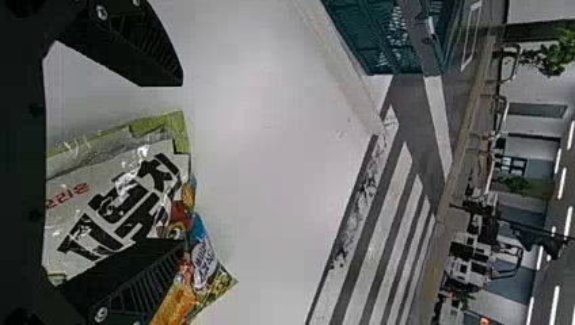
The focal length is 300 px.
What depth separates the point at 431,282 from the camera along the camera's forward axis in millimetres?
6230

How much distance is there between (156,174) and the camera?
0.260 meters

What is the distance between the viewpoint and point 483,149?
685.9cm

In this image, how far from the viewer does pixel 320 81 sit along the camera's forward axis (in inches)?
20.62

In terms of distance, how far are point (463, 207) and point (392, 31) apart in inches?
264.32

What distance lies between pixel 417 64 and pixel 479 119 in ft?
25.828

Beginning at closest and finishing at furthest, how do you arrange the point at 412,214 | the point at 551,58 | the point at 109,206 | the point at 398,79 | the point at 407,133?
1. the point at 109,206
2. the point at 398,79
3. the point at 407,133
4. the point at 412,214
5. the point at 551,58

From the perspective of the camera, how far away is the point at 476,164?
26.329ft

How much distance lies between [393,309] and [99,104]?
201.33 inches

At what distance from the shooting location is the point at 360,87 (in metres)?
0.572

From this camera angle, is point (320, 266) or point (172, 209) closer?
point (172, 209)

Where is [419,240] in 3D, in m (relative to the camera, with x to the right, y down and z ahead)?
(2.223, 1.384, 5.114)

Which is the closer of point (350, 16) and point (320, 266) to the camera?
point (350, 16)

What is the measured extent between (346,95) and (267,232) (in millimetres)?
316

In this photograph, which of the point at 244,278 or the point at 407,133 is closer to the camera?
the point at 244,278

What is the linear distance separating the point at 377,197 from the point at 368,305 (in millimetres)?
1376

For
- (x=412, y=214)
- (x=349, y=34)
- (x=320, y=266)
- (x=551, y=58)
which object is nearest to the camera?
(x=349, y=34)

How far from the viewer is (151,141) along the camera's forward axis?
0.878 ft

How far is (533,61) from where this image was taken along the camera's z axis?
280.40 inches

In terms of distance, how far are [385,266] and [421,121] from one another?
191.2cm

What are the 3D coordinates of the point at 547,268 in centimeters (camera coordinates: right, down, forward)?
(811.7, 343.5, 930.7)

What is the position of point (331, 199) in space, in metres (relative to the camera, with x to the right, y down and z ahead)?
(0.084, 0.083, 0.632)

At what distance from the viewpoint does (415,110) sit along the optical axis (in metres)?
3.543
